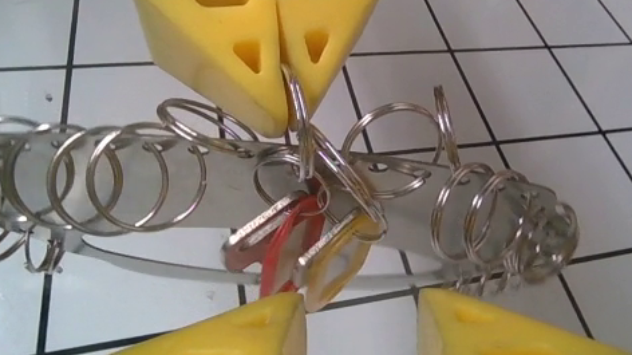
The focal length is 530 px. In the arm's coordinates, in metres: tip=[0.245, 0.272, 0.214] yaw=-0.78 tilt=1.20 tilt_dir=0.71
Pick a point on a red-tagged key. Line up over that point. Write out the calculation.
Red-tagged key: at (293, 236)
Spot straight below the gripper: below the picture
Error right in the picture ≈ -0.012 m
Error up in the picture ≈ 0.023 m
Picture right, in the arm's axes = (cos(yaw), sin(yaw)) = (cos(-0.78), sin(-0.78)) = (0.711, -0.703)
Picture up, in the arm's axes = (-sin(yaw), cos(yaw)) = (0.703, 0.711)
Move = error right × picture right + error up × picture up = -0.012 × (0.711, -0.703) + 0.023 × (0.703, 0.711) = (0.008, 0.025) m
New position = tip + move = (0.245, 0.272) + (0.008, 0.025) = (0.253, 0.297) m
Length of the move = √(0.008² + 0.025²) = 0.026 m
Lined up before moving (within 0.02 m)? 0.026 ≥ 0.02, so no
